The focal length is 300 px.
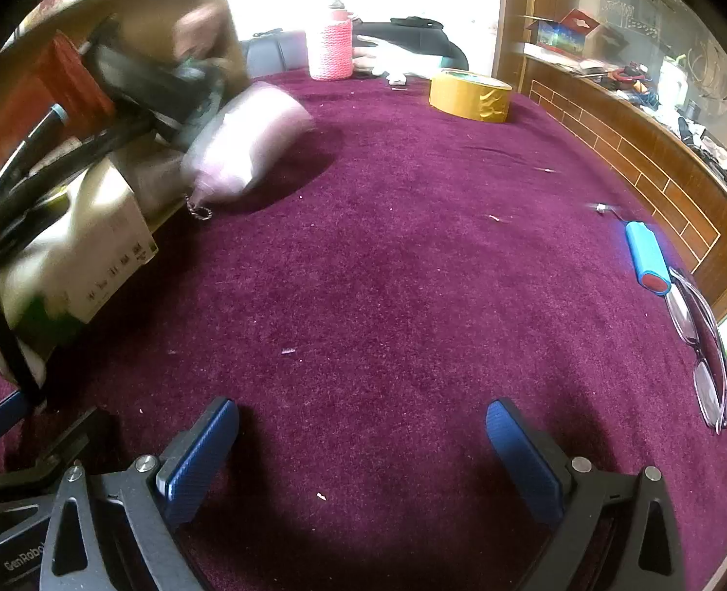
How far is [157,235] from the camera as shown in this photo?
192mm

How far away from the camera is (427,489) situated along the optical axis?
0.316 feet

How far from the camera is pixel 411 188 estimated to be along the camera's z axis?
0.213 meters

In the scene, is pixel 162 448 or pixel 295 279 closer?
pixel 162 448

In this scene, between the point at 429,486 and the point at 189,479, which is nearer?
the point at 189,479

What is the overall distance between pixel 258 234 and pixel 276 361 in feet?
0.304

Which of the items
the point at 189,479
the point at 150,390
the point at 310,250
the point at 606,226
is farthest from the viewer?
the point at 606,226

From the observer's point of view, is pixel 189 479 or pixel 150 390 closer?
pixel 189 479

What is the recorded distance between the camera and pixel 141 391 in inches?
4.72

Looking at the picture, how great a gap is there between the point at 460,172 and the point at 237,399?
0.765 feet

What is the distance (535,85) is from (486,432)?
55.60 inches

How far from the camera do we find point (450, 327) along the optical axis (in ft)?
0.464

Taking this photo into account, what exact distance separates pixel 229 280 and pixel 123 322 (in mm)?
82

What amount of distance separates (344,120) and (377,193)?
16.2 cm

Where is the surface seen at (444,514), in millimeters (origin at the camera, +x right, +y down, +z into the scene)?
(32, 84, 89)

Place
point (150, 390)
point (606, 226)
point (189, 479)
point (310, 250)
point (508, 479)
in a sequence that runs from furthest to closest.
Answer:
point (606, 226) > point (310, 250) > point (150, 390) > point (508, 479) > point (189, 479)

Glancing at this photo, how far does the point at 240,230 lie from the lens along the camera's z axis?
0.189 metres

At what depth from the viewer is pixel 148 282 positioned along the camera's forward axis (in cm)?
16.4

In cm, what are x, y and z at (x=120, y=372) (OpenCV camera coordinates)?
(-14.1, 4.2, 12.5)

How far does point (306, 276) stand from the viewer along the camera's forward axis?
0.162 metres

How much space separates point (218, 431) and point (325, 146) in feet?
0.835

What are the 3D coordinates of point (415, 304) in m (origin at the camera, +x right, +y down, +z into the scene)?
(0.026, 0.004, 0.150)

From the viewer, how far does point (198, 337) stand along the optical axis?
0.140m
